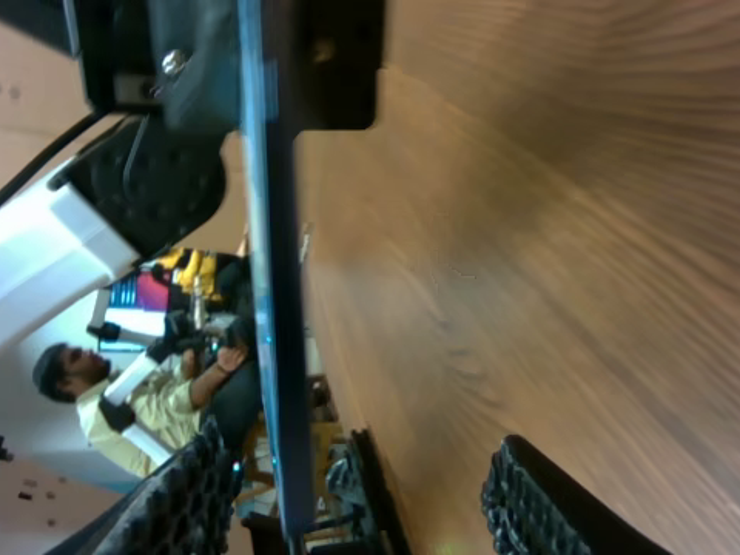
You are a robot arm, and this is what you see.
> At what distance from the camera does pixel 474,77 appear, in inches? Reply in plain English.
Looking through the camera, pixel 474,77 is about 17.1 in away.
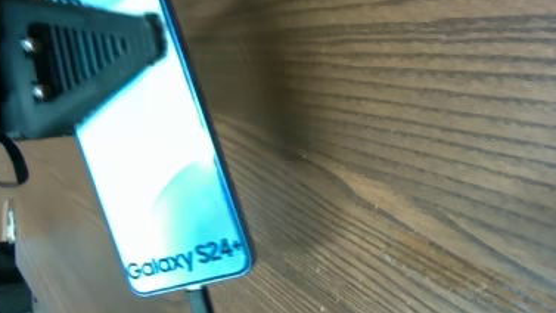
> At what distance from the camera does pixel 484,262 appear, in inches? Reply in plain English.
Looking through the camera, pixel 484,262 is about 7.8 in away.
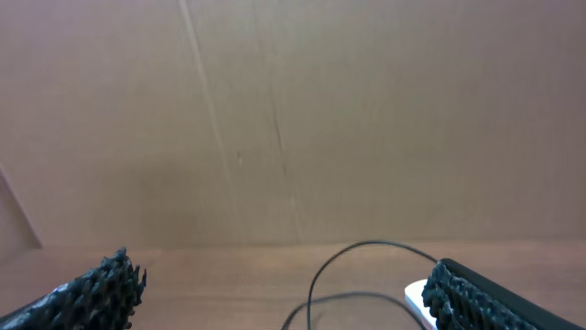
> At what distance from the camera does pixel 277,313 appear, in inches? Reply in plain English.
Looking through the camera, pixel 277,313 is about 21.1 in away.
